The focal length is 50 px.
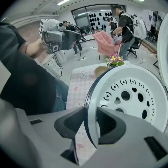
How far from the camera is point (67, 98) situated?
0.401 metres

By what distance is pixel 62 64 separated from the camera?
2.396 metres

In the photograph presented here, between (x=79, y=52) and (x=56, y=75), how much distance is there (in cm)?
159.2

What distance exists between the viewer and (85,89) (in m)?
0.385

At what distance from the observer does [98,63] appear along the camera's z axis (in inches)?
62.03

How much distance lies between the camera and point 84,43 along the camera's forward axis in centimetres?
287.2

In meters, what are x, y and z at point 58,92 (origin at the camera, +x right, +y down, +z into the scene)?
(-0.202, 0.063, 0.378)

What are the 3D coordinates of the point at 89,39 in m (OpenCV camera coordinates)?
(0.269, -3.396, 3.013)

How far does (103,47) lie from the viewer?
3.623 feet

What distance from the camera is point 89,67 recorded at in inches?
18.99

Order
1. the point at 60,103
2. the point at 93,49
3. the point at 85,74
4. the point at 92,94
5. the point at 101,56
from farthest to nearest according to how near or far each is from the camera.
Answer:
the point at 93,49, the point at 101,56, the point at 85,74, the point at 60,103, the point at 92,94

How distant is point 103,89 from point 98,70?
1.021ft

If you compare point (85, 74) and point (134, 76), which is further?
point (85, 74)

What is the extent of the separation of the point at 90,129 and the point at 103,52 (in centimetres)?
168.2

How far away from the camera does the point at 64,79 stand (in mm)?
1797

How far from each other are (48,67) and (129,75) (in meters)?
2.075

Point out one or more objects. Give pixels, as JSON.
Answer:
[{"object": "tray", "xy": [131, 98]}]

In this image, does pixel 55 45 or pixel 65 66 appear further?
pixel 65 66
